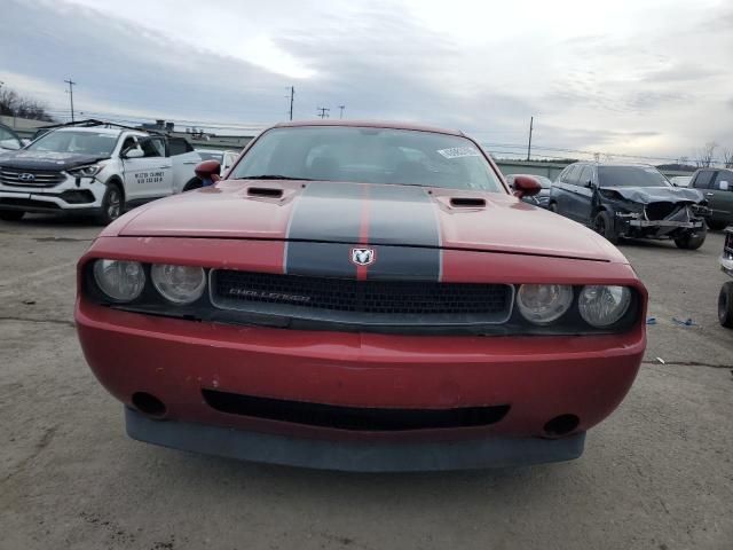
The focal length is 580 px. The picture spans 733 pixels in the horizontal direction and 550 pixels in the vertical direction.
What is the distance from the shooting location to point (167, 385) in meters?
1.82

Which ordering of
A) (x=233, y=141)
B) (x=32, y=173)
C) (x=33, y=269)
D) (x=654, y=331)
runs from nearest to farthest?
(x=654, y=331) → (x=33, y=269) → (x=32, y=173) → (x=233, y=141)

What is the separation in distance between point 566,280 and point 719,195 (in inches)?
604

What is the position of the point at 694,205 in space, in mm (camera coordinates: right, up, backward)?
(5851, 1236, -10422)

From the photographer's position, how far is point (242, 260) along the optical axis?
177cm

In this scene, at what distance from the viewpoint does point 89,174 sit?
909cm

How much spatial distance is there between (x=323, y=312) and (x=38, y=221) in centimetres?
975

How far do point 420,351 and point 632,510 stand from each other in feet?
3.73

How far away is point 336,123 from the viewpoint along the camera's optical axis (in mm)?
3547

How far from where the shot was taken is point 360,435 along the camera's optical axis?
1.84 metres

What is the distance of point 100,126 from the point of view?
1081 centimetres

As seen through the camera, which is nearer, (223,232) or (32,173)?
(223,232)

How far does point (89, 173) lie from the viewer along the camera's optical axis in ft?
29.9

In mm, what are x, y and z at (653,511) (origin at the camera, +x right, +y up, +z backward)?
(1061, -875, -2162)

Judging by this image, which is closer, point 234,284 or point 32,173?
point 234,284

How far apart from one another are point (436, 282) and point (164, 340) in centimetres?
85

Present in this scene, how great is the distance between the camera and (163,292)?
1896mm

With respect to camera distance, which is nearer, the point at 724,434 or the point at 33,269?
the point at 724,434

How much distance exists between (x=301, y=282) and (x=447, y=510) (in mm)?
992

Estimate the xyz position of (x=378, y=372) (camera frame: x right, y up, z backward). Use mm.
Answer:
(35, -281, -1678)

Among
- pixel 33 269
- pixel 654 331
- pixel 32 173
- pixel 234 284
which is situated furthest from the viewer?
pixel 32 173

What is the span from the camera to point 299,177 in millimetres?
2947

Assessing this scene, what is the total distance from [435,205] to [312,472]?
1.15 m
